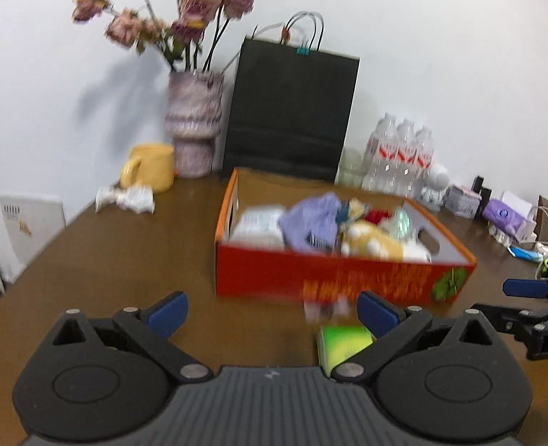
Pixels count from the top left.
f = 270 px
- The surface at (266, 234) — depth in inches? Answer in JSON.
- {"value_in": 12.0}
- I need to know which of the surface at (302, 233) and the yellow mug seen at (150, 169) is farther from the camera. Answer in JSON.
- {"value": "yellow mug seen at (150, 169)"}
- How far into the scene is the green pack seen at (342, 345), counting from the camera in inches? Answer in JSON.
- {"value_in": 8.3}
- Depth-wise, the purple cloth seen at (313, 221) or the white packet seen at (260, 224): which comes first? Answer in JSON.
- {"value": "white packet"}
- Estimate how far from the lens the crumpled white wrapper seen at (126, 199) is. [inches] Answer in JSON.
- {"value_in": 16.0}
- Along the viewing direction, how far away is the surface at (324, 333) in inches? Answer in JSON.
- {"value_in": 8.8}
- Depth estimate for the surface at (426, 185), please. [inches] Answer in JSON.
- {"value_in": 27.5}
